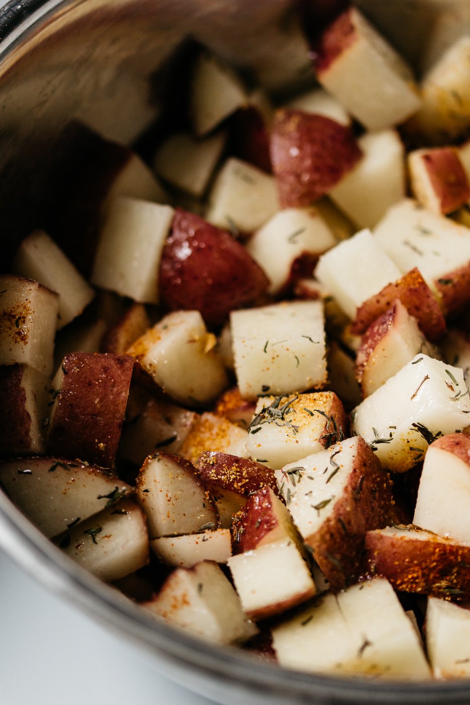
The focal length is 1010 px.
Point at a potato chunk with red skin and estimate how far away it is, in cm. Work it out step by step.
Position in the image: (207, 269)
Edges: (169, 235), (244, 304)
Span in pixels = sqrt((244 - 169)^2 + (304 - 235)^2) = 102 px
Actual span ≈ 2.9 cm
Depth = focal length * actual span / span in pixels = 1010 * 2.9 / 102 = 28.7 cm
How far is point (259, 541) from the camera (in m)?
0.223
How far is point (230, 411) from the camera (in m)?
0.269
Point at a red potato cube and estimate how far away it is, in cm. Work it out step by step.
Position in the image: (336, 505)
Edges: (336, 443), (336, 591)
Span in pixels = 591 - 443 = 148 px
Actual span ≈ 3.3 cm
Depth = focal length * actual span / span in pixels = 1010 * 3.3 / 148 = 22.5 cm
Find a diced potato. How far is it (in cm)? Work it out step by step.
Position in the image: (353, 636)
Edges: (272, 633), (418, 637)
Span in pixels = sqrt((418 - 272)^2 + (637 - 633)^2) = 146 px
Actual span ≈ 3.0 cm
Depth = focal length * actual span / span in pixels = 1010 * 3.0 / 146 = 20.8 cm
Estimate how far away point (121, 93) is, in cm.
29.6
